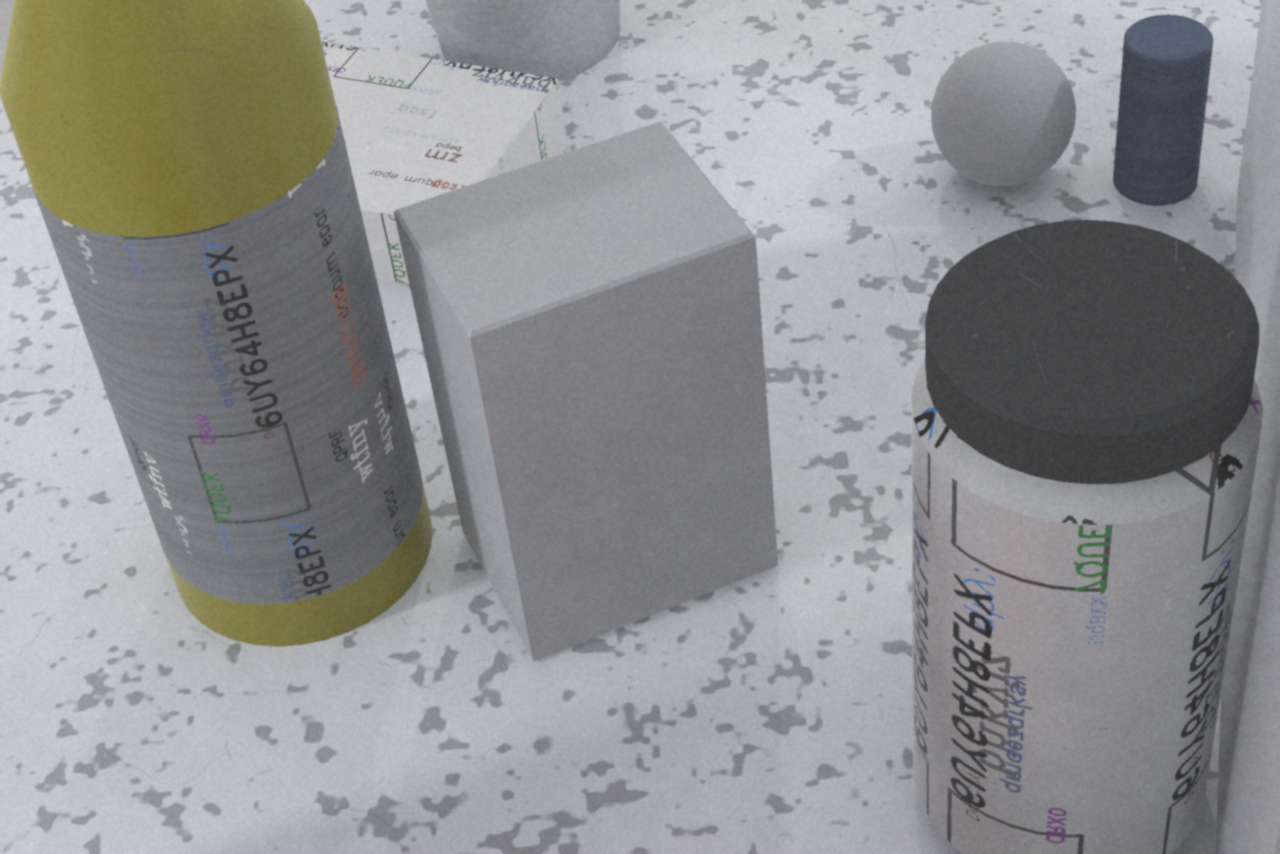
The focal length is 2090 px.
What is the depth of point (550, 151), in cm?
61.0
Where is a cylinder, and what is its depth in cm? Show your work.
Position in the image: (1162, 109)
Opposite edges: (1150, 205), (1171, 14)
Size in pixels = sqrt((1171 - 1150)^2 + (205 - 14)^2) = 192 px
Real size: about 5.2 cm
Depth = focal length * real size / size in pixels = 2090 * 5.2 / 192 = 56.6 cm
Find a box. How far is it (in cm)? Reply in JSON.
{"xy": [597, 383], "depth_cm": 43.2}
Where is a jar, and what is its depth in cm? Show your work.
Position in the image: (1077, 536)
Opposite edges: (912, 537), (1244, 537)
Size in pixels = 1244 - 912 = 332 px
Real size: about 5.8 cm
Depth = focal length * real size / size in pixels = 2090 * 5.8 / 332 = 36.5 cm
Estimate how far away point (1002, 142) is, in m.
0.565
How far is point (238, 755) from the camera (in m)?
0.466
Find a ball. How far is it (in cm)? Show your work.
Position in the image: (1003, 113)
Opposite edges: (931, 113), (1075, 113)
Size in pixels = 1075 - 931 = 144 px
Real size: about 3.9 cm
Depth = focal length * real size / size in pixels = 2090 * 3.9 / 144 = 56.6 cm
